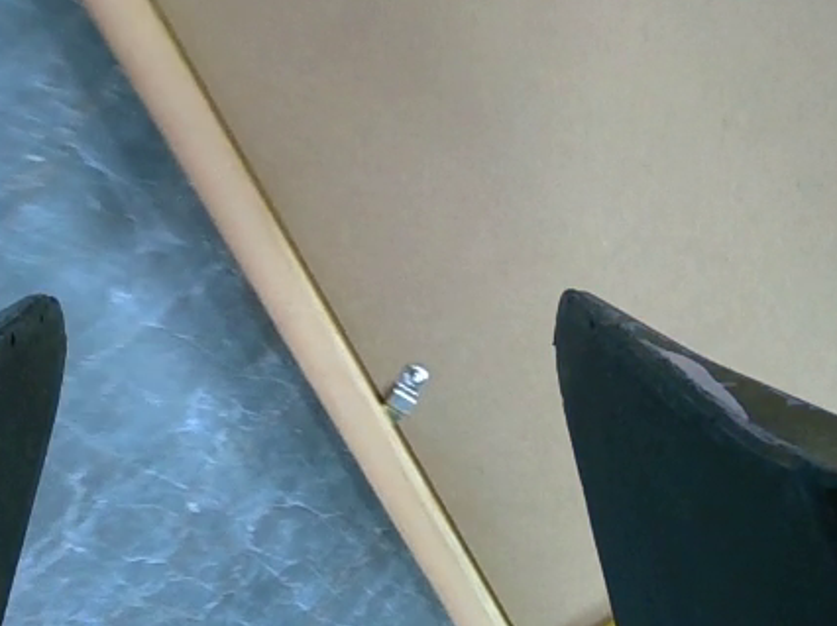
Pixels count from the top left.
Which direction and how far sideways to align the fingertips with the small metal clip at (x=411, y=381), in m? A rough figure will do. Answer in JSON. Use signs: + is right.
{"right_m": 0.03}
